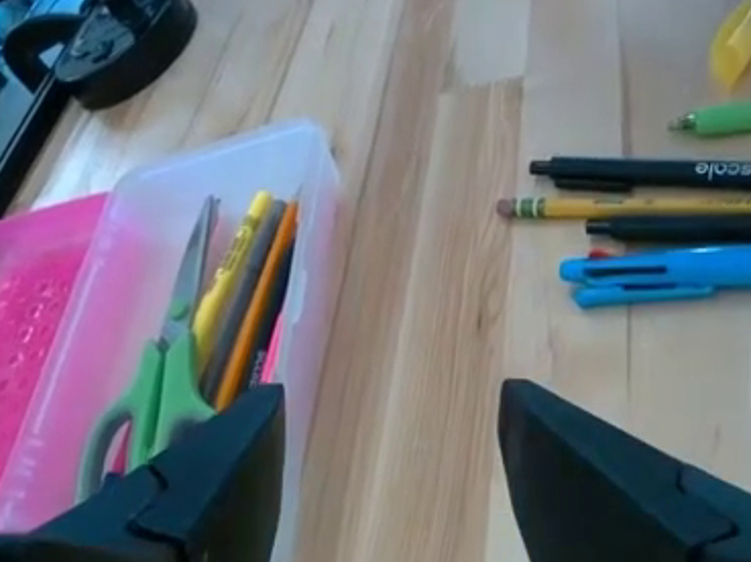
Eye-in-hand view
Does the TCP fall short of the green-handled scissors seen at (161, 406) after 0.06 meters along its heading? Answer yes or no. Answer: yes
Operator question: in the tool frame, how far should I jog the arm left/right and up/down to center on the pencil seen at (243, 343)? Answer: left 0.053 meters; down 0.064 meters
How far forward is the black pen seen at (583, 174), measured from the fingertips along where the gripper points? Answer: ~0.172 meters
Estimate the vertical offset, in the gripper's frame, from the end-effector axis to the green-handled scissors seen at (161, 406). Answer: down 0.081 meters
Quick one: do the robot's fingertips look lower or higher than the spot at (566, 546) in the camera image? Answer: higher
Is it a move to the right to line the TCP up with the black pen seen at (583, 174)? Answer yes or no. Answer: yes
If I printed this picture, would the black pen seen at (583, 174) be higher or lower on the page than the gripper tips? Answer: higher
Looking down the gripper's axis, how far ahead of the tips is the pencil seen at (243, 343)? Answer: ~0.176 meters
